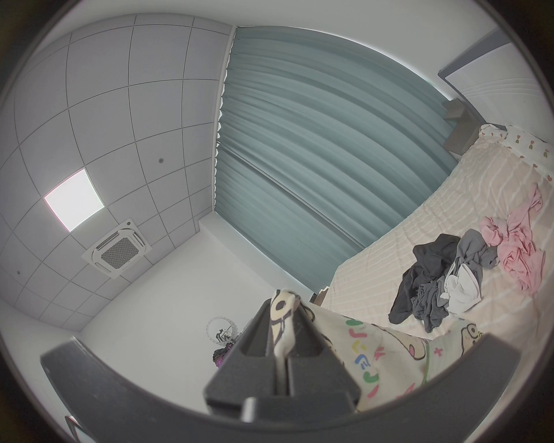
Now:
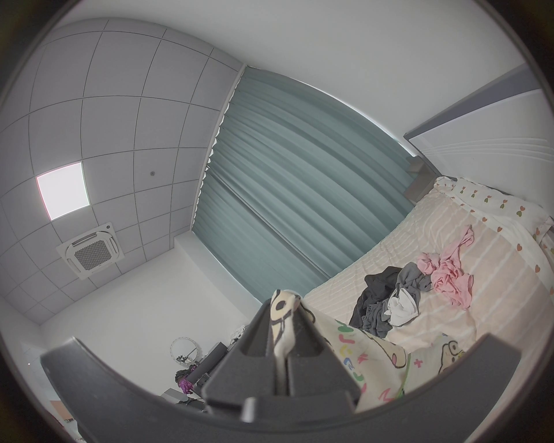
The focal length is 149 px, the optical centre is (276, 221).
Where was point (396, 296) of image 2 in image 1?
[455, 274]
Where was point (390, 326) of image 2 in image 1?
[446, 314]
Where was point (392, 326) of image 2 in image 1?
[449, 313]
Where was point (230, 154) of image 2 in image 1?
[239, 123]
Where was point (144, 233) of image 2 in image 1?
[167, 222]
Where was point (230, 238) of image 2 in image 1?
[253, 213]
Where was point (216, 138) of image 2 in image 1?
[221, 109]
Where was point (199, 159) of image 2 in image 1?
[207, 136]
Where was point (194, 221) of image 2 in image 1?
[215, 201]
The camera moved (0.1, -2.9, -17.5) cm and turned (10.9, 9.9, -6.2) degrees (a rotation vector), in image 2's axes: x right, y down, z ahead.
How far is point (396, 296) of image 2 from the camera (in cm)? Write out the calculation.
In image 1: (455, 274)
Lens distortion: too large to triangulate
Estimated depth ≈ 54.7 cm
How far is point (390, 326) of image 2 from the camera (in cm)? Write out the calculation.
In image 1: (446, 314)
Lens distortion: too large to triangulate
Estimated depth ≈ 47.8 cm
